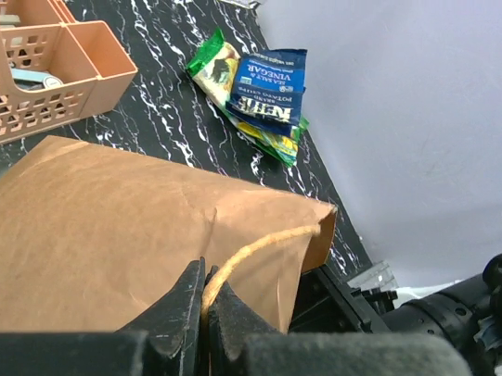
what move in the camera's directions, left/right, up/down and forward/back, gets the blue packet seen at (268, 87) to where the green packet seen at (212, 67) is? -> 11.1cm left, 2.0cm up and 4.8cm back.
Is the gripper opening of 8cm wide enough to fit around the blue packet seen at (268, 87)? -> Nope.
